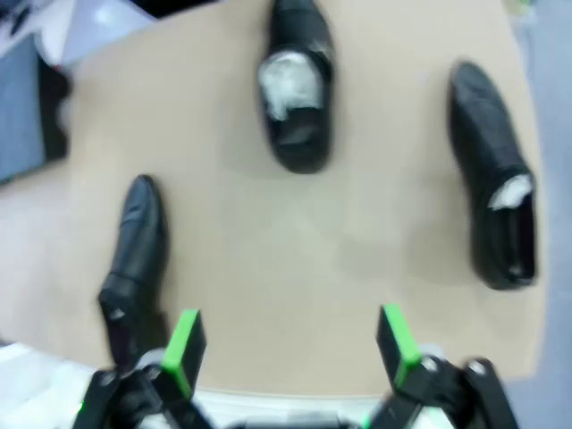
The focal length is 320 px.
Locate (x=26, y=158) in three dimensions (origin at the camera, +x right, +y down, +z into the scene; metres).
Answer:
(-0.456, -0.109, 0.433)

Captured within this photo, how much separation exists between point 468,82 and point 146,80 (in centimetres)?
45.3

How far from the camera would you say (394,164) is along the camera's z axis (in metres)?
0.37

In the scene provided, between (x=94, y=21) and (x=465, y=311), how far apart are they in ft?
7.42

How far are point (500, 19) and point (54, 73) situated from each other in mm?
729

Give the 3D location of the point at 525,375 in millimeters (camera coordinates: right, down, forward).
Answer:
(340, 220, 333)

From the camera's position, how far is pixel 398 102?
366 mm

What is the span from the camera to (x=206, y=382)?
1.436 ft

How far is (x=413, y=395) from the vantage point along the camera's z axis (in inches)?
3.47

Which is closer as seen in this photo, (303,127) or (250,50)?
(303,127)

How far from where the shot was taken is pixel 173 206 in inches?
17.16

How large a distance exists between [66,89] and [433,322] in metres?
0.71

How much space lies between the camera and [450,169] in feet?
1.16

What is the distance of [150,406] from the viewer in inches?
3.24

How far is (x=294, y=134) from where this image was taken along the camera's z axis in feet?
1.01

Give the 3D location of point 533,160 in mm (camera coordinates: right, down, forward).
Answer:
(316, -77, 327)

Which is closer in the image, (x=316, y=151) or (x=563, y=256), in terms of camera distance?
(x=316, y=151)

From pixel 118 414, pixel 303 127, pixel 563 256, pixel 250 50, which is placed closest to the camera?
pixel 118 414

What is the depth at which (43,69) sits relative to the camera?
40.6 cm

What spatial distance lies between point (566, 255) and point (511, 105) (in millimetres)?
1185

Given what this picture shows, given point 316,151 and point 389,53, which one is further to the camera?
point 389,53

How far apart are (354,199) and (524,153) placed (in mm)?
235

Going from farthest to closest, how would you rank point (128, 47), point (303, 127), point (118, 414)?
point (128, 47)
point (303, 127)
point (118, 414)
